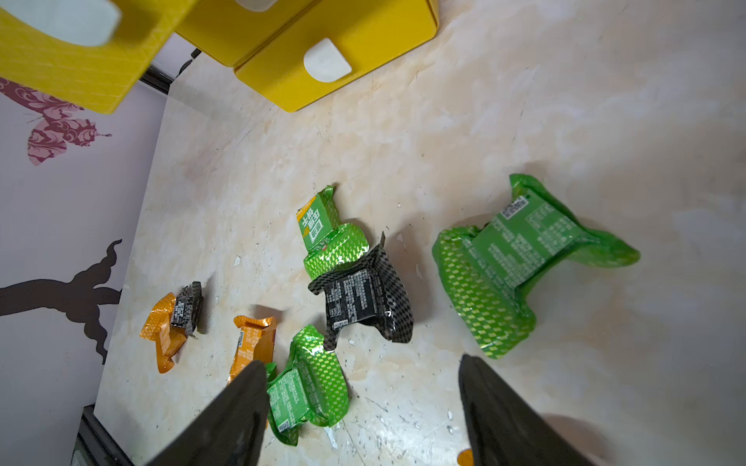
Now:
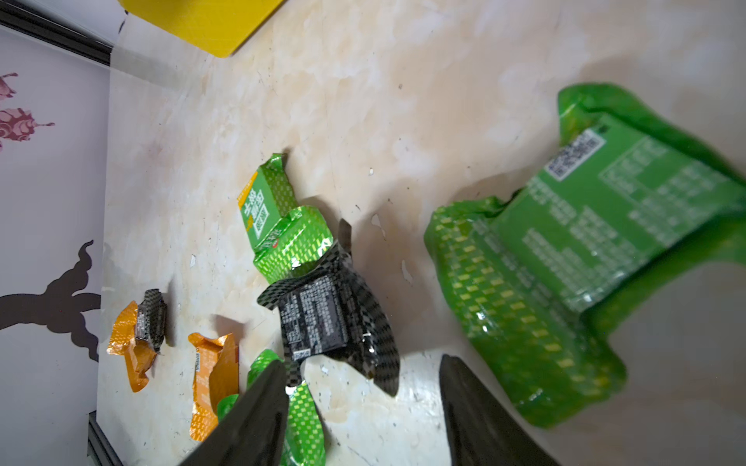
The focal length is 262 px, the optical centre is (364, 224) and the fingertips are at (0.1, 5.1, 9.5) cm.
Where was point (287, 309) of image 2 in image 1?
[331, 293]
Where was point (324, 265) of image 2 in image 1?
[363, 263]
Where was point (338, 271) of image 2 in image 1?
[372, 268]
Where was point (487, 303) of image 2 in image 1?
[468, 287]
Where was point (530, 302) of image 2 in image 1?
[491, 285]
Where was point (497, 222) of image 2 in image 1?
[475, 239]
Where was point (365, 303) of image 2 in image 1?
[390, 289]
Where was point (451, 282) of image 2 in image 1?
[447, 275]
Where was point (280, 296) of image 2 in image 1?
[327, 283]
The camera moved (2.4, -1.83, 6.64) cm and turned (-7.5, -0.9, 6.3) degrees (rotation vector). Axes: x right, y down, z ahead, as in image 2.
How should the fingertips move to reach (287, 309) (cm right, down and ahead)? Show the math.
In image 1: (331, 293)
Lens distortion: small
With the camera's turn undone = (331, 293) rotated by (7.5, 0.9, -6.3) degrees = (342, 260)
Parallax in x = 342 − 287 = 55 px
Pixels from centre = 342 − 364 = -22 px
Depth = (focal length × move right − pixels from centre × move ahead) ÷ parallax = (262 × 2.4 − (-22) × 6.64) ÷ 55 = (628.8 − (-146.08)) ÷ 55 = 774.88 ÷ 55 = 14.1 cm
Right of the camera ≈ -4.1 cm
Down from the camera ≈ 4.3 cm
Offset = (right, down, depth) − fingertips = (-4.1, 4.3, 14.1) − (0.1, 5.1, 9.5) = (-4.2, -0.8, 4.6) cm
Would the fingertips close on that exact spot? no
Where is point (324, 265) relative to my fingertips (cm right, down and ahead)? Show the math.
In image 1: (363, 263)
Lens distortion: small
With the camera's turn undone = (363, 263) rotated by (7.5, 0.9, -6.3) degrees = (369, 228)
Parallax in x = 369 − 324 = 45 px
Pixels from centre = 369 − 364 = 5 px
Depth = (focal length × move right − pixels from centre × move ahead) ÷ parallax = (262 × 2.4 − 5 × 6.64) ÷ 45 = (628.8 − 33.2) ÷ 45 = 595.6 ÷ 45 = 13.2 cm
Right of the camera = (x − centre x) × depth ÷ focal length = (324 − 364) × 13.2 ÷ 262 = -2.0 cm
Down from the camera = (y − centre y) × depth ÷ focal length = (265 − 224) × 13.2 ÷ 262 = 2.1 cm
Offset = (right, down, depth) − fingertips = (-2.0, 2.1, 13.2) − (0.1, 5.1, 9.5) = (-2.1, -3.0, 3.7) cm
Would the fingertips close on that exact spot? no
